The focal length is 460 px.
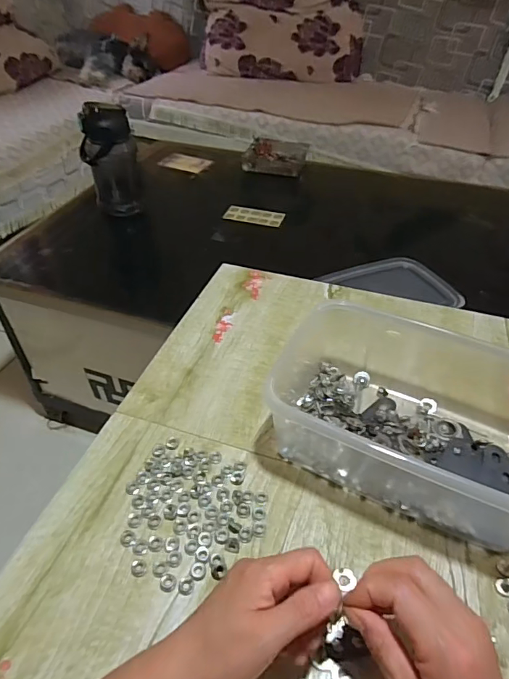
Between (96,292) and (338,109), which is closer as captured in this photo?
(96,292)

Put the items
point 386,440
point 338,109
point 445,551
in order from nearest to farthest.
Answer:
point 445,551, point 386,440, point 338,109

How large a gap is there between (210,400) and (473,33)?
1957mm

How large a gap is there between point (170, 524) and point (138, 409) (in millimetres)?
132

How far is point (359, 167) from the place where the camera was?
5.259ft

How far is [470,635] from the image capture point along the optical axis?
256mm

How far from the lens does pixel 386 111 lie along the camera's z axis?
62.33 inches

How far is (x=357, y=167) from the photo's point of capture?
159.8 centimetres

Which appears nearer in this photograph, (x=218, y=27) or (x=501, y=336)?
(x=501, y=336)

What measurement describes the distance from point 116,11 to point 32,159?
941 millimetres

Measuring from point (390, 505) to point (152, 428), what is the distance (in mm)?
235

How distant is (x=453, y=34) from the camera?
1.76m

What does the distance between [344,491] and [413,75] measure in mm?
1951

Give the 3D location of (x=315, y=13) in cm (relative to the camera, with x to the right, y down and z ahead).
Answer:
(23.5, -126.6, 179.6)

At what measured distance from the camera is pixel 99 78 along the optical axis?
1.80m

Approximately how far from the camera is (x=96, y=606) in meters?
0.34

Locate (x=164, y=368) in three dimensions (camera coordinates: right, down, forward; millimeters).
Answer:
(-101, 33, 524)

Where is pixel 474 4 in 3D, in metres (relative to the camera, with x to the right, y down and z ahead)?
(0.815, -1.239, 1.712)

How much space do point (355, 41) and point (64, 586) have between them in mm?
2052

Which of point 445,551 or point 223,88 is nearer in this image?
point 445,551

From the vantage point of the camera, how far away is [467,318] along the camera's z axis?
0.59 m

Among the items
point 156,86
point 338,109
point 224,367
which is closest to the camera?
point 224,367

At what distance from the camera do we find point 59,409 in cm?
105.2
